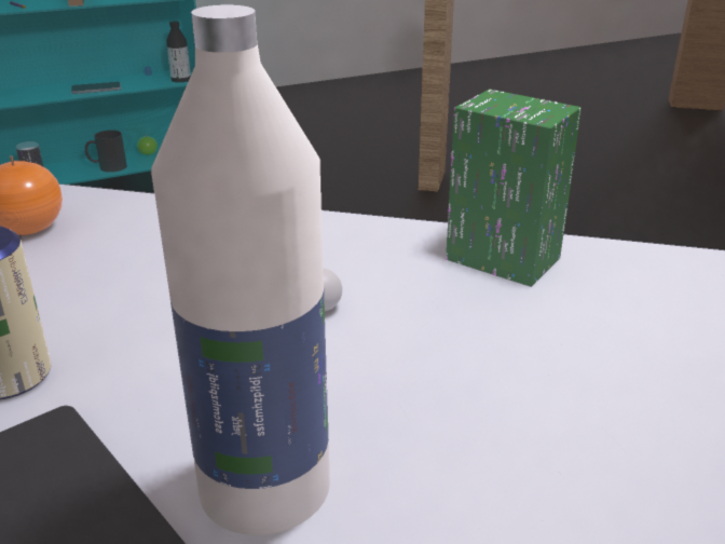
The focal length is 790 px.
Prompt: Is it more than 1 m from the camera to the bottle at 246,284?
Response: no

Prompt: Is the spot at pixel 106,35 less than 1 m out from the lens?
Response: no

Prompt: Please report the distance between the lens and the box at 510,184.
Response: about 0.72 m

Prompt: Checking: how far is the spot at pixel 209,438 from my camera right now?
Response: about 0.47 m

